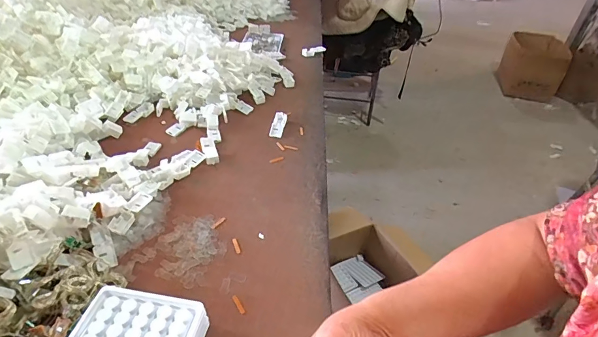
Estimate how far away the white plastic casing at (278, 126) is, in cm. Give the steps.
Opposite edges: (282, 112), (273, 137)
True span ~ 4.5 cm
Span in the image = sqrt((282 - 273)**2 + (137 - 112)**2) = 27 px
Focal length ~ 380 px
Distance from the camera = focal length * true span / span in the image = 380 * 4.5 / 27 = 63.3 cm
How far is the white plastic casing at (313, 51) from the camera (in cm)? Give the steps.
Opposite edges: (301, 53), (326, 50)
True span ~ 5.8 cm
Span in the image = sqrt((326 - 301)**2 + (53 - 50)**2) = 25 px
Distance from the camera = focal length * true span / span in the image = 380 * 5.8 / 25 = 88.2 cm
